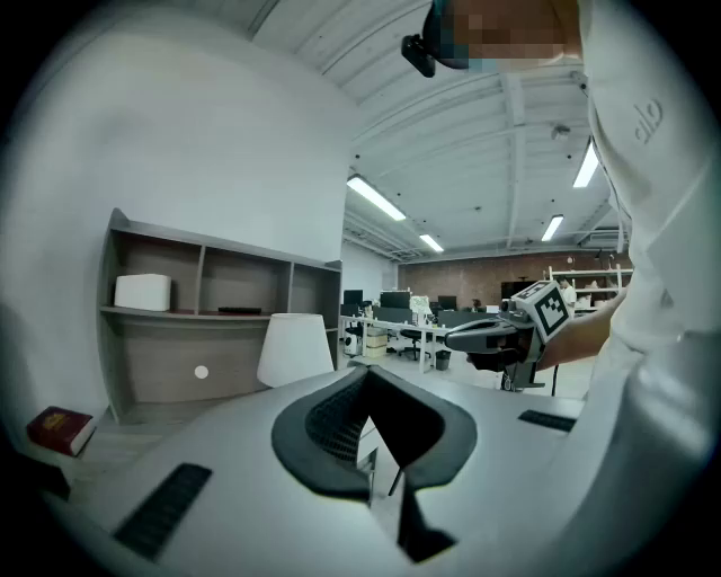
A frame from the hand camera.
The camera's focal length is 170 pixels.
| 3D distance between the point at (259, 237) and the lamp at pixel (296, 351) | 0.55 m |
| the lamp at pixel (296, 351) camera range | 0.42 m |
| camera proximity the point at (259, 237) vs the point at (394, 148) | the point at (259, 237) |
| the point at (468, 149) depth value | 1.63 m |
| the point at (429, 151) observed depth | 1.78 m |
